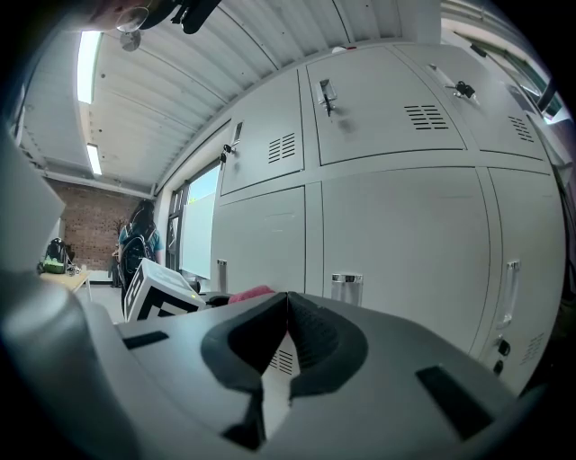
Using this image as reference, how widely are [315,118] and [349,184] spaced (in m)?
0.178

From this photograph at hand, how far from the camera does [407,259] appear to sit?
14.4cm

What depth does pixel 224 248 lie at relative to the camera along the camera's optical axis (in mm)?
328

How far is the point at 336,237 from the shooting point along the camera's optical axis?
197 mm

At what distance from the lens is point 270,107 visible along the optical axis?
1.043ft

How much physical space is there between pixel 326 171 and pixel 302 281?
190 mm

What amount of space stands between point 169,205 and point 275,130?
3.855 meters

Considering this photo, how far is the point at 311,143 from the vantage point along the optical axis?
0.780 ft

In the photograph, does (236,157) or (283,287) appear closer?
(283,287)

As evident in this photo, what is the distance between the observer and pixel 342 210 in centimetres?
19.7

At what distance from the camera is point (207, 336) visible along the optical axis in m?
0.048

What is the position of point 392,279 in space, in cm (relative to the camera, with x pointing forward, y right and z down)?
(15.0, 14.0, 6.9)

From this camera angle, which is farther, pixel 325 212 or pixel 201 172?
pixel 201 172

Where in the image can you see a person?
[138,242]

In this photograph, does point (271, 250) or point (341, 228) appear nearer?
point (341, 228)

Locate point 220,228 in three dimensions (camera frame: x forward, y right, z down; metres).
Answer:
(0.348, -0.187, 0.001)

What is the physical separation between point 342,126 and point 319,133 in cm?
4.5

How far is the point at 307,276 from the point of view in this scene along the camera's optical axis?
0.213 metres
